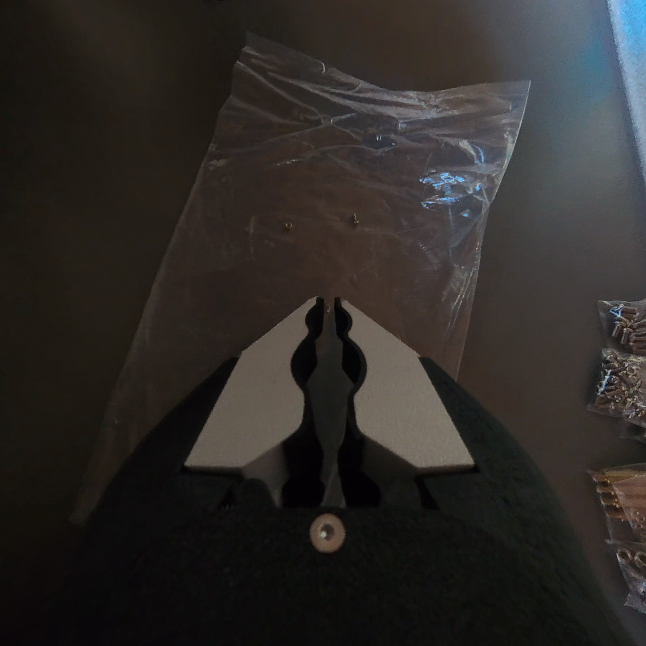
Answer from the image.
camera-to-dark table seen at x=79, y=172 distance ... 177 millimetres.
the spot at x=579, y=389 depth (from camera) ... 163 millimetres.
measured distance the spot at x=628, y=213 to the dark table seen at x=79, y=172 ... 338 millimetres.
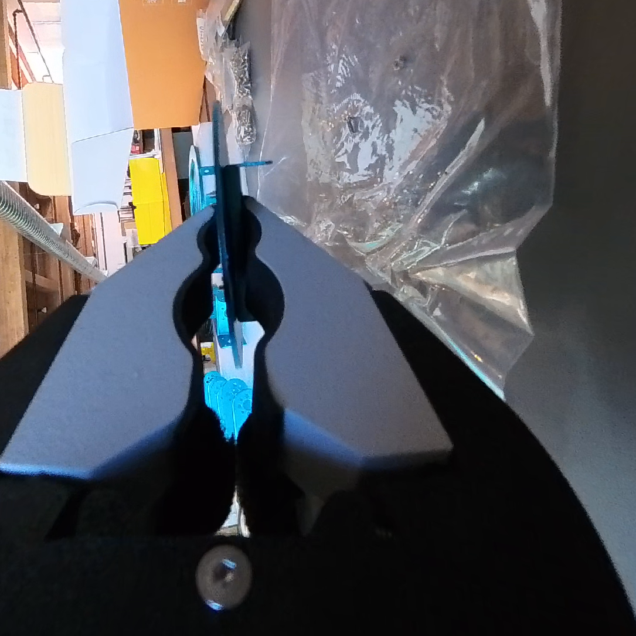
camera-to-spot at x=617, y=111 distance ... 92 millimetres.
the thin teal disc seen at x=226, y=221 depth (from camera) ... 113 millimetres.
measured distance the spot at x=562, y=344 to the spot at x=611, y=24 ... 63 millimetres.
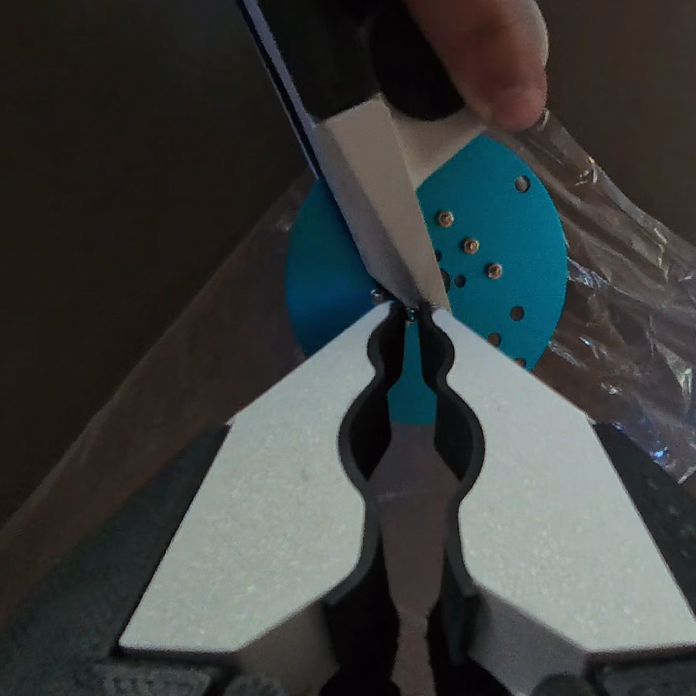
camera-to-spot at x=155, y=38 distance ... 207 millimetres.
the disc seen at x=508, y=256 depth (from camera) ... 161 millimetres.
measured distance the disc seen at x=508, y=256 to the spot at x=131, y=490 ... 151 millimetres.
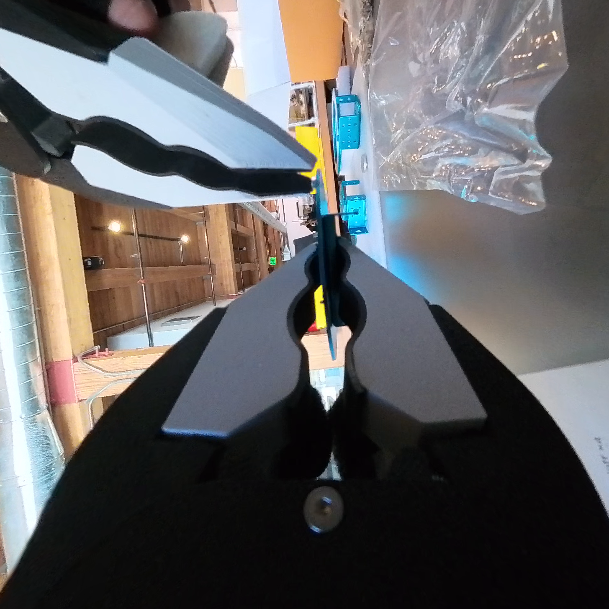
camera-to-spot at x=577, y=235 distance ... 85 millimetres.
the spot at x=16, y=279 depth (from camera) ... 2349 millimetres.
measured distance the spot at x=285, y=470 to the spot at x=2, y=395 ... 2995 millimetres.
